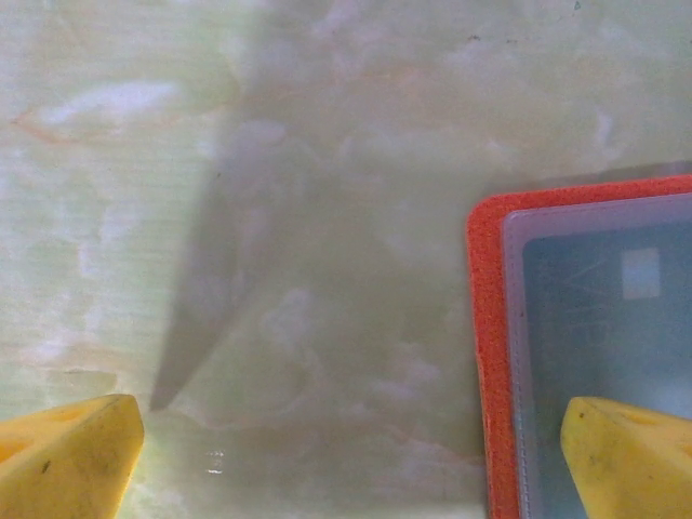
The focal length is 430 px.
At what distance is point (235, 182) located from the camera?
0.095 meters

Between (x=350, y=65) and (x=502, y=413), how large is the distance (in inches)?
3.43

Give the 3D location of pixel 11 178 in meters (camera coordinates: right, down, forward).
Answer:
(-0.074, -0.018, 0.094)

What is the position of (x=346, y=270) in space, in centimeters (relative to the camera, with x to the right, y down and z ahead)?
(0.0, 0.3, 9.7)

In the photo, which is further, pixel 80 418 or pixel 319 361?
pixel 319 361

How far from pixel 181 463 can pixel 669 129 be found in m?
0.137

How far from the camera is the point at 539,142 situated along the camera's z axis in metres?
0.097

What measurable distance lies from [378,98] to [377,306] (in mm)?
47

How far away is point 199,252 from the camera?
9.6cm

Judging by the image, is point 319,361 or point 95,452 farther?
point 319,361

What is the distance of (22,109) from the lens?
3.66 inches

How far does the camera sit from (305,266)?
9.7 centimetres

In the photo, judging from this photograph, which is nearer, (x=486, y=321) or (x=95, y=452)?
(x=95, y=452)

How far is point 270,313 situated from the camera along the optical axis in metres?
0.097

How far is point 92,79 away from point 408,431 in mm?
107

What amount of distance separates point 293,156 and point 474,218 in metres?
0.043

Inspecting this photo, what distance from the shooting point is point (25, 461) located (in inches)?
2.43

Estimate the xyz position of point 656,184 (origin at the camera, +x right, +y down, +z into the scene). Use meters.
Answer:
(0.072, -0.017, 0.098)

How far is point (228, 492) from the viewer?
9.9 cm

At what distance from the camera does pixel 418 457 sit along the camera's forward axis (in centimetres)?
10.0

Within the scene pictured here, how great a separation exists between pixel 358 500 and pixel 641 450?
0.061 metres
